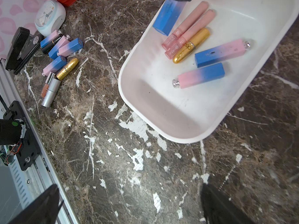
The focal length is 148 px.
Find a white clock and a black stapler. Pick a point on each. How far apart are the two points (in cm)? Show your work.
White clock: pixel (49, 18), depth ≈ 43.1 cm
Black stapler: pixel (20, 49), depth ≈ 47.1 cm
Gap in the image plane ≈ 13.5 cm
Depth gap = 47.1 - 43.1 = 4.0 cm
Distance = √(gap in the image plane² + depth gap²) = √(13.5² + 4.0²) = 14.1 cm
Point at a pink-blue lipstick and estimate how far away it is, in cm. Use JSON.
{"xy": [167, 16], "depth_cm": 21.1}
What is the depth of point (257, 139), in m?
0.21
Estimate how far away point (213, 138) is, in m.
0.24
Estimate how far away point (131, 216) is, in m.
0.27
